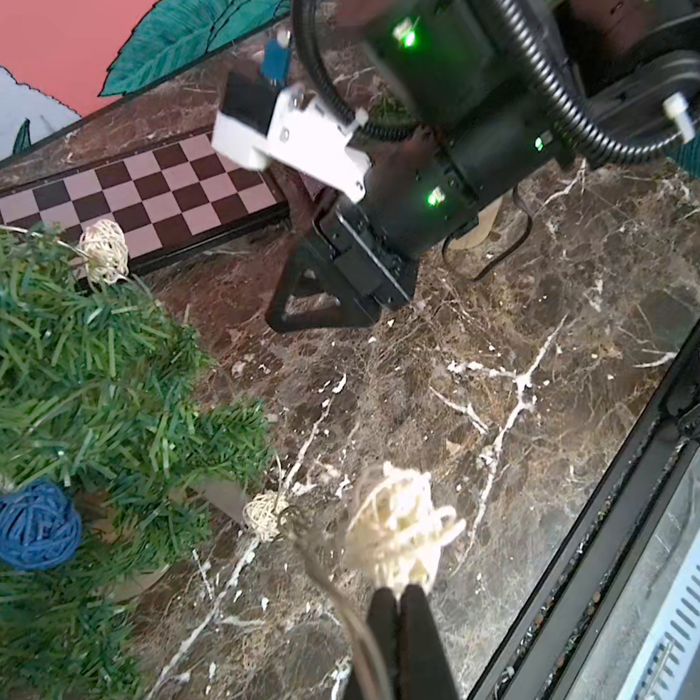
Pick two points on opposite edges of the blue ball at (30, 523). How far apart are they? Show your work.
Physical size: about 2.7 cm
Edges: (18, 491), (47, 568)
Apparent size = sqrt((47 - 18)^2 + (568 - 491)^2) = 82 px
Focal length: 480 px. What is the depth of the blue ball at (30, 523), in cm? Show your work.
Distance = focal length * physical size / apparent size = 480 * 2.7 / 82 = 15.8 cm
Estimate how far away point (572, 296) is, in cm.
56.0
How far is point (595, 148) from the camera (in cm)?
21.2
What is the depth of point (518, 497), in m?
0.45
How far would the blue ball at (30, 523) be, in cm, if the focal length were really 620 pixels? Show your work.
Distance = focal length * physical size / apparent size = 620 * 2.7 / 82 = 20.4 cm
